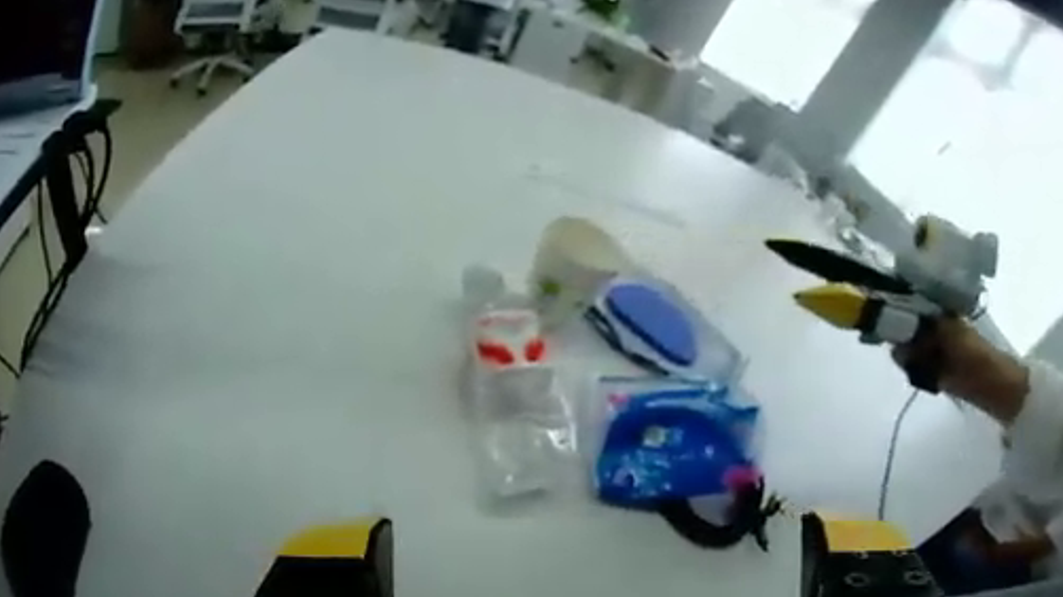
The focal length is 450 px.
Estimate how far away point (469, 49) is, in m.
2.28
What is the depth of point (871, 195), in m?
2.24
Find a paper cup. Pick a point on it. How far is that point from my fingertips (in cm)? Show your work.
Where the fingertips would meet: at (572, 506), depth ≈ 12.4 cm
Paper cup: at (577, 259), depth ≈ 33.3 cm
Ahead = object depth - fingertip depth = 33.3 - 12.4 = 20.9 cm
Right of the fingertips ≈ -0.1 cm
Down from the fingertips ≈ -10.5 cm
Total distance = √(ahead² + right² + down²) = √(20.9² + (-0.1)² + (-10.5)²) = 23.4 cm
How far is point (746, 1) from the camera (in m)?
3.20
